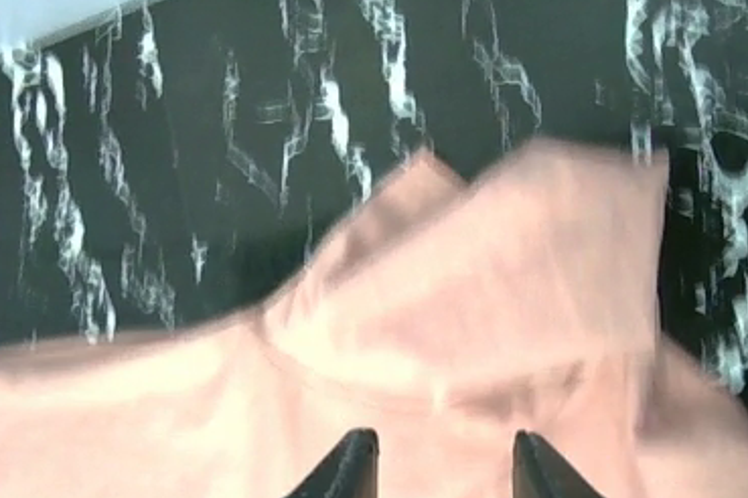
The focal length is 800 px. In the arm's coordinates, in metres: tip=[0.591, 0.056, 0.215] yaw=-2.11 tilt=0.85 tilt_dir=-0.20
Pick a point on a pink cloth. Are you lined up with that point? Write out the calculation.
Pink cloth: at (459, 316)
Spot straight below the gripper: (605, 363)
Gap right in the image ≈ -0.056 m
Gap up in the image ≈ 0.018 m
Image right, in the arm's axes = (cos(yaw), sin(yaw)) = (cos(-2.11), sin(-2.11)) = (-0.513, -0.858)
Image up, in the arm's axes = (-sin(yaw), cos(yaw)) = (0.858, -0.513)
Move = gap right × image right + gap up × image up = -0.056 × (-0.513, -0.858) + 0.018 × (0.858, -0.513) = (0.044, 0.039) m
New position = tip + move = (0.591, 0.056) + (0.044, 0.039) = (0.635, 0.095) m
Distance to move = √(0.044² + 0.039²) = 0.059 m
Lined up (within 0.02 m)? 0.059 ≥ 0.02, so no
